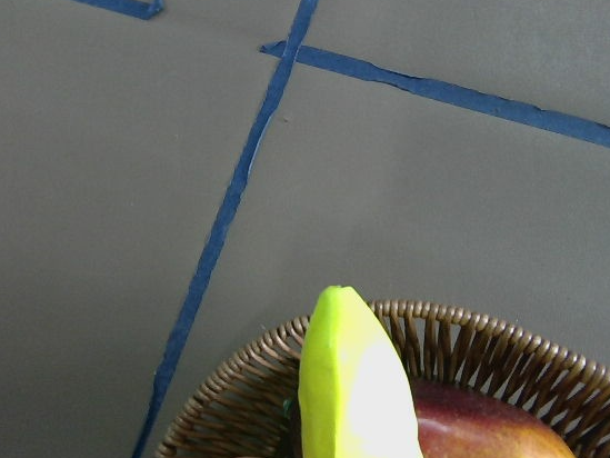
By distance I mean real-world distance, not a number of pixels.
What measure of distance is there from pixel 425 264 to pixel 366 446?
0.12 meters

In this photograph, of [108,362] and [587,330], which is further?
[108,362]

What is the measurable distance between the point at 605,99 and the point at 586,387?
138 mm

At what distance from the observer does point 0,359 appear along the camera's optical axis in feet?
1.00

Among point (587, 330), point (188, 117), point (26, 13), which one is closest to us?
point (587, 330)

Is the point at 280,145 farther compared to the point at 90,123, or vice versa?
the point at 90,123

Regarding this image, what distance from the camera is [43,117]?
1.053 ft

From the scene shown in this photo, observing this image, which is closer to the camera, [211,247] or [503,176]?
[503,176]

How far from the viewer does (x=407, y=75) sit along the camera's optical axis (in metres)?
0.27

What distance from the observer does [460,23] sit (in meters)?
0.27

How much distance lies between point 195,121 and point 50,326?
14.5 cm

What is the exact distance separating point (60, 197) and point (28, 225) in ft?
0.09

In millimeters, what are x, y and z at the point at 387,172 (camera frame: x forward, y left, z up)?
(264, -42, 29)

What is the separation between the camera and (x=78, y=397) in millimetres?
290

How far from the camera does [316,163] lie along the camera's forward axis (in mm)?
274

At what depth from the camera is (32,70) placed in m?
0.33

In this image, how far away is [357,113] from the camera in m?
0.27

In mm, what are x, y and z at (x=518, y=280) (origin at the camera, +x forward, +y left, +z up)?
(242, -102, -25)

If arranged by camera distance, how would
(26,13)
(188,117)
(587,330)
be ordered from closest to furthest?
(587,330)
(188,117)
(26,13)

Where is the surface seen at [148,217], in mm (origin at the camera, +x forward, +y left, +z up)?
(294, 89, 7)

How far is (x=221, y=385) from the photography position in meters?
0.22

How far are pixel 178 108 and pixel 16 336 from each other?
164 mm

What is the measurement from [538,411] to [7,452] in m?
0.29
